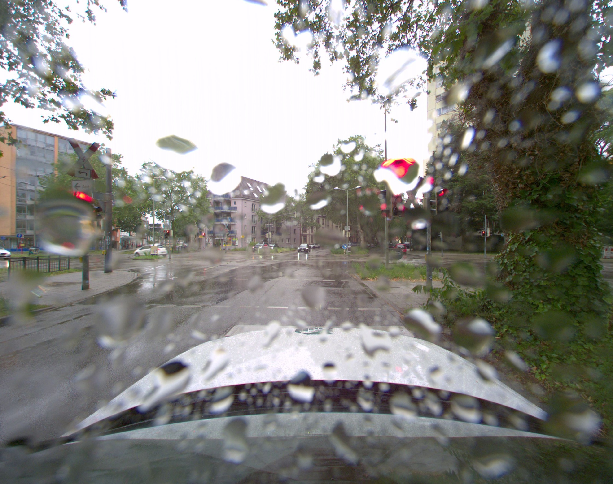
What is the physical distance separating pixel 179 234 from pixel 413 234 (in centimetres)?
5657

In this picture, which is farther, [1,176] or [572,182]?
[1,176]

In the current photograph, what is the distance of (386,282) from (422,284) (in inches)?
193

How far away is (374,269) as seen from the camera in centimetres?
1059

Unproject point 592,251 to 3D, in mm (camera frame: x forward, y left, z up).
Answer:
(21260, -26129, -973)

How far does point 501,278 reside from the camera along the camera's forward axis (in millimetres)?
3400

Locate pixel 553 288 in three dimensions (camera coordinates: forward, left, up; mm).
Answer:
(7678, -8142, -1584)

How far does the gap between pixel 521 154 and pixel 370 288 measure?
5170 millimetres

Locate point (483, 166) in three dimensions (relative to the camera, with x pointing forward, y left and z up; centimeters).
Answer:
(362, -272, 116)

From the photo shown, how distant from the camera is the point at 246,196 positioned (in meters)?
55.0

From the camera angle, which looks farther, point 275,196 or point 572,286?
point 275,196

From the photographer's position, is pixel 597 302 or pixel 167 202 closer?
pixel 597 302

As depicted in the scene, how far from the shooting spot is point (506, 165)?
10.5ft

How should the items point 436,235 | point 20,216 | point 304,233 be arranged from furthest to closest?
1. point 304,233
2. point 20,216
3. point 436,235

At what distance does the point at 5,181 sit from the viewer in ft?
140

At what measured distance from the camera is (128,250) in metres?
44.6

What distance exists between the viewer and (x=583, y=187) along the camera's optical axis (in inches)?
891

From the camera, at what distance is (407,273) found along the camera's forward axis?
9570mm

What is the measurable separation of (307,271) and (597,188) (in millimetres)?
31280

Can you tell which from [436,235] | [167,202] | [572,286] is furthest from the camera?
[436,235]

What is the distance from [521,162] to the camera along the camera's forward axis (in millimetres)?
3011

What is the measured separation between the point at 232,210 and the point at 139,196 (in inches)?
895

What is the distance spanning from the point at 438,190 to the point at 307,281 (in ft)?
17.4
